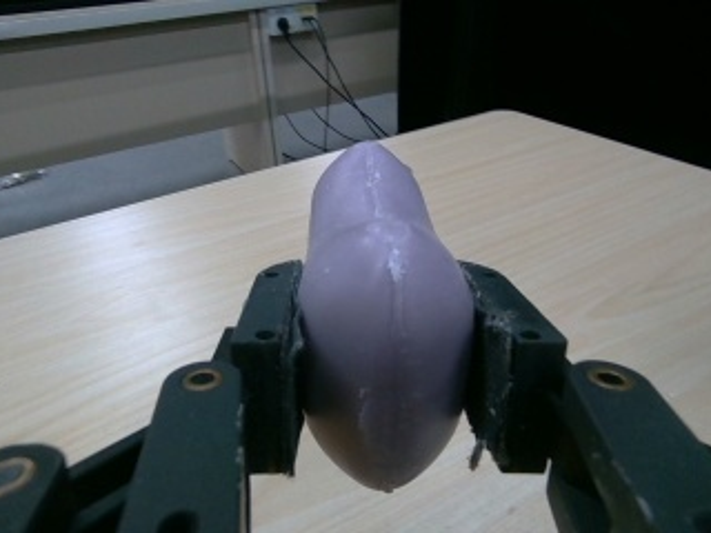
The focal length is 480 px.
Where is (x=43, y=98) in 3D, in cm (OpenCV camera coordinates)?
(-92.1, -49.5, 136.9)

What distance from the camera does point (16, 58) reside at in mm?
1297

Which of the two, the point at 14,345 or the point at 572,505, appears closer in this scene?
the point at 572,505

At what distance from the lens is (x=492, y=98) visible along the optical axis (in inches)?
58.99

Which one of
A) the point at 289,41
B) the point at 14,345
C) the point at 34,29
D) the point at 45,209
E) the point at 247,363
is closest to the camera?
the point at 247,363

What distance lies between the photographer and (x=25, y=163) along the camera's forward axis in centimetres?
142.2

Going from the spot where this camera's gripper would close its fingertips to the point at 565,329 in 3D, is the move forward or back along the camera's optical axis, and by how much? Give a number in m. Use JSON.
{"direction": "forward", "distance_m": 0.186}

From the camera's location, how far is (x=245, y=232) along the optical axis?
1.355 feet

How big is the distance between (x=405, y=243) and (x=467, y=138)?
545mm

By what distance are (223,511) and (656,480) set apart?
0.04 m

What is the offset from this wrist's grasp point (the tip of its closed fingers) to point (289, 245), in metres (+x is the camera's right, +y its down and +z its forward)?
(-0.060, -0.024, 0.280)

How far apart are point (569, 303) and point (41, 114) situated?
62.56 inches

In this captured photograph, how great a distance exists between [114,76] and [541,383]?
1687 millimetres

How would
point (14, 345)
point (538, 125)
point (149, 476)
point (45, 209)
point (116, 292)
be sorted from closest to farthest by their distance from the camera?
point (149, 476), point (14, 345), point (116, 292), point (538, 125), point (45, 209)

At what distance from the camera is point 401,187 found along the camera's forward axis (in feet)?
0.34

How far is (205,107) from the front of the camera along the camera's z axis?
1646 millimetres

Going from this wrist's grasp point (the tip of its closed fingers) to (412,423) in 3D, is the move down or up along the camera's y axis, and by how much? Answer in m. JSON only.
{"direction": "down", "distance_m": 0.018}

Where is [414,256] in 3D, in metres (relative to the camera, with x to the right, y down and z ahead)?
(0.010, -0.002, 0.080)

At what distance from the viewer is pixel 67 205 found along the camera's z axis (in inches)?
77.36

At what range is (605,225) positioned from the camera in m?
0.41

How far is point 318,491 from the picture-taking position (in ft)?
0.71

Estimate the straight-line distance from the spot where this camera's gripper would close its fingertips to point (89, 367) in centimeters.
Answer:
24.4

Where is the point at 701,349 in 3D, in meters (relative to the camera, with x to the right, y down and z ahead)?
(0.199, 0.048, 0.284)

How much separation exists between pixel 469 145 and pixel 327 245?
51.9cm

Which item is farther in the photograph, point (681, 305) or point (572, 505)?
point (681, 305)

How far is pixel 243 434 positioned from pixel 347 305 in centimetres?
2.7

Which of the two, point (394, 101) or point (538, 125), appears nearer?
point (538, 125)
